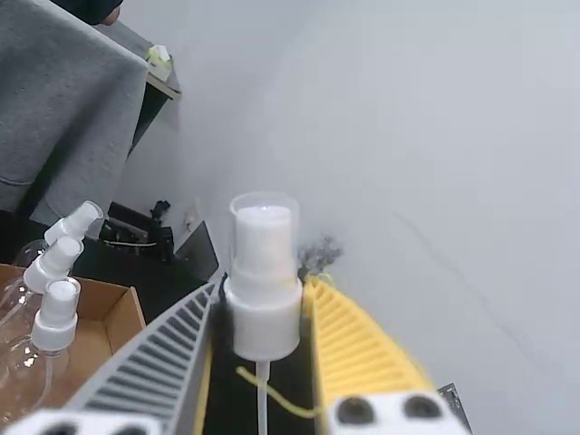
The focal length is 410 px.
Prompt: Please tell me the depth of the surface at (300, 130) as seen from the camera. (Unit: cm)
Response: 126.2 cm

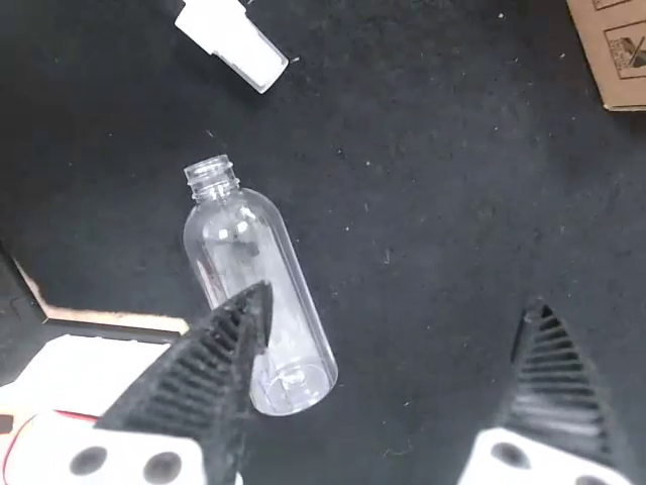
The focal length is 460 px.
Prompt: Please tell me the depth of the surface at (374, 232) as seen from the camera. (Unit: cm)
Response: 21.7 cm

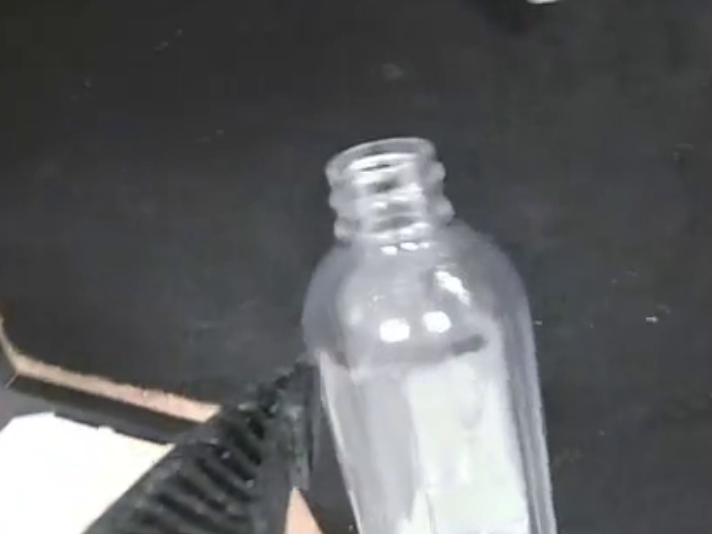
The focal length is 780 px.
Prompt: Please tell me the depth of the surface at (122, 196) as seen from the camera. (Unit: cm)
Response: 15.9 cm

